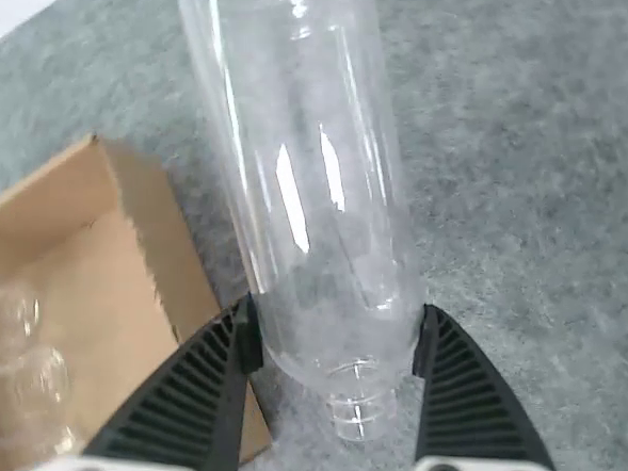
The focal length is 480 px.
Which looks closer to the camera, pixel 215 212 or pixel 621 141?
pixel 621 141

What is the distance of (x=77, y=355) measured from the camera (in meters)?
0.270

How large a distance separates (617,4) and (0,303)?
1.208 ft

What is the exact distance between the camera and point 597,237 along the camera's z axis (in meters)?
0.196

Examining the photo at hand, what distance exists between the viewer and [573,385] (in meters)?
0.186

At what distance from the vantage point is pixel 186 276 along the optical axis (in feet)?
0.768

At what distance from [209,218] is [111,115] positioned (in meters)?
0.105

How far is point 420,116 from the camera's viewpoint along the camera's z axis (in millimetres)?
236

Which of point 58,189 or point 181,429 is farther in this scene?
point 58,189

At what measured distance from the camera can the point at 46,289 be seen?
11.32 inches

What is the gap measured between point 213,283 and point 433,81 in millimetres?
152

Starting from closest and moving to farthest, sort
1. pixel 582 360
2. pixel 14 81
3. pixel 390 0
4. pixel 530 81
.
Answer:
1. pixel 582 360
2. pixel 530 81
3. pixel 390 0
4. pixel 14 81

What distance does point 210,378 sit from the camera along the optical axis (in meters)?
0.103

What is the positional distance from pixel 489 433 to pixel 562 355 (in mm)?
126

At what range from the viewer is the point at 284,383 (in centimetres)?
22.7

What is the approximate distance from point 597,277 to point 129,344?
228mm

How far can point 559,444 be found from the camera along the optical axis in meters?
0.183

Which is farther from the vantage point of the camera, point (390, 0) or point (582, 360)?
point (390, 0)

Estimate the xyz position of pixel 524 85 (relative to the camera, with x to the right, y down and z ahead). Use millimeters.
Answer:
(98, -70, 222)

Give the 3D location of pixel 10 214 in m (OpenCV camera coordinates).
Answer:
(-0.147, -0.010, 0.239)

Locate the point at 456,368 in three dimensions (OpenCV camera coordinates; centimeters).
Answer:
(3.2, 2.9, 10.5)

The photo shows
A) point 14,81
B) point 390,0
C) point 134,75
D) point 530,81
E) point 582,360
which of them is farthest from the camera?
point 14,81

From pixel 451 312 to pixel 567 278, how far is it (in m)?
0.049
